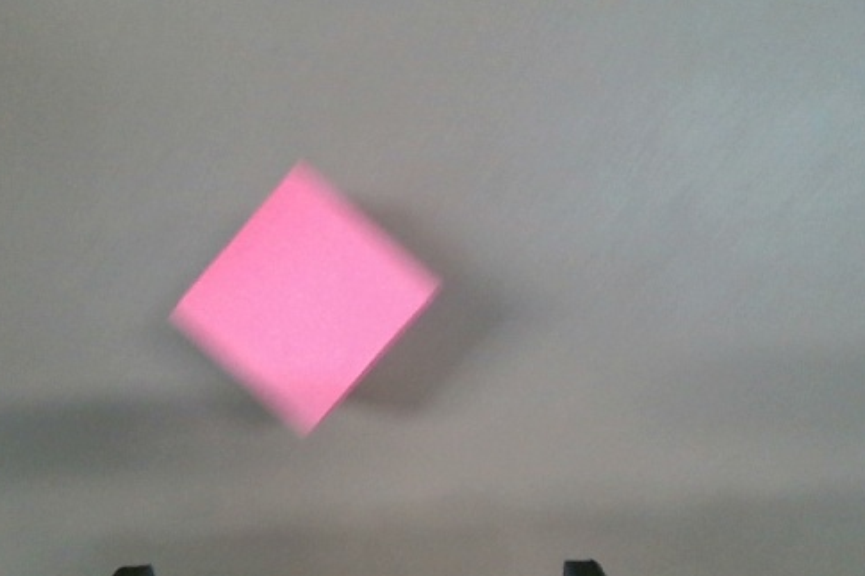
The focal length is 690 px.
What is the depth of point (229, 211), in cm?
27.7
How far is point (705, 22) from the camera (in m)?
0.26
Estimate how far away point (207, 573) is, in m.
0.29
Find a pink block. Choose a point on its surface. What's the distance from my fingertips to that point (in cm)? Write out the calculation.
Where the fingertips would meet: pixel (363, 571), depth ≈ 16.4 cm
Pink block: pixel (311, 291), depth ≈ 21.6 cm
Ahead = object depth − fingertip depth = 21.6 − 16.4 = 5.2 cm
Right of the fingertips ≈ -2.0 cm
Down from the fingertips ≈ -6.9 cm
Total distance = √(ahead² + right² + down²) = √(5.2² + (-2.0)² + (-6.9)²) = 8.9 cm
